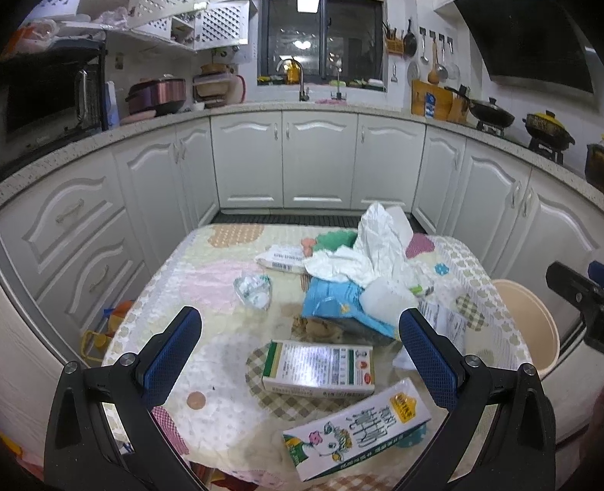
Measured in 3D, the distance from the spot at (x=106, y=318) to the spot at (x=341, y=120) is 4.8 ft.
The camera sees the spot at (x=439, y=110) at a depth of 4.4 ft.
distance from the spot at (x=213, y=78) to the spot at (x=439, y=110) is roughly 5.6 ft
